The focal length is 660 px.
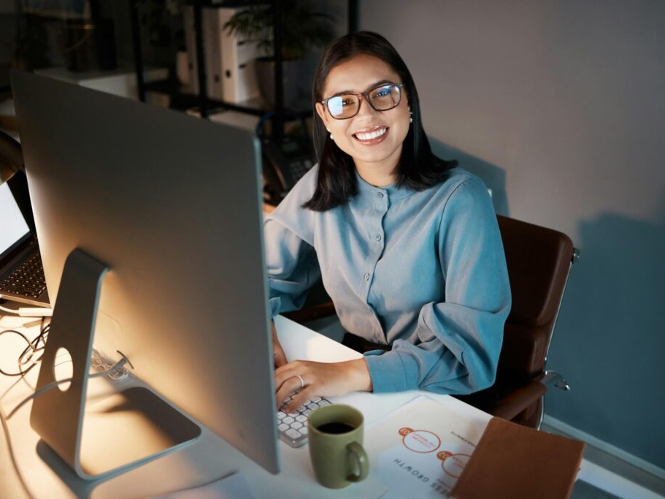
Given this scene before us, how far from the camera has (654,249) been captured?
190 centimetres

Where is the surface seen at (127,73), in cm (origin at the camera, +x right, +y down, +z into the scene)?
(-86, -73, 277)

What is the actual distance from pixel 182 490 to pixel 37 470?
228 mm

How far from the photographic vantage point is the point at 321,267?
152cm

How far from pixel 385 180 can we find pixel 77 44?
1731 millimetres

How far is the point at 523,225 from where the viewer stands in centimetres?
154

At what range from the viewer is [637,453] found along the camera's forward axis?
6.95ft

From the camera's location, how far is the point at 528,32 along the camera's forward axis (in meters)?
1.98

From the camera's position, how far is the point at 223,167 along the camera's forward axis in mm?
675

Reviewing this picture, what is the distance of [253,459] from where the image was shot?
0.82 meters

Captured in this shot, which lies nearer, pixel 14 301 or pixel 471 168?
pixel 14 301

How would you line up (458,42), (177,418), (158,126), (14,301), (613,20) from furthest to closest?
(458,42) → (613,20) → (14,301) → (177,418) → (158,126)

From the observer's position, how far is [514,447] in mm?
972

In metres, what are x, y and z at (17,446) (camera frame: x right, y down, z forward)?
(-0.49, 0.31, 1.04)

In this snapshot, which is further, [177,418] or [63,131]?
[177,418]

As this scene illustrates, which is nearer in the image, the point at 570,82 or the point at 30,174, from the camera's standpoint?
the point at 30,174

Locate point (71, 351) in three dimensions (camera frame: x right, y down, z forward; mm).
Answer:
(-376, 147, 954)

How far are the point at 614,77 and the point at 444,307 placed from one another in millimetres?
1022

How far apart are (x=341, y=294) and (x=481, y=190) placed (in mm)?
392

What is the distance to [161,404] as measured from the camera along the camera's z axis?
1136mm

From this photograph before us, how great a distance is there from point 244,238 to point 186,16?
2220mm

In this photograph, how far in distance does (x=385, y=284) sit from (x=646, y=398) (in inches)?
44.4

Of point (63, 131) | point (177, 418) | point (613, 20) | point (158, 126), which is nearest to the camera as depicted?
point (158, 126)
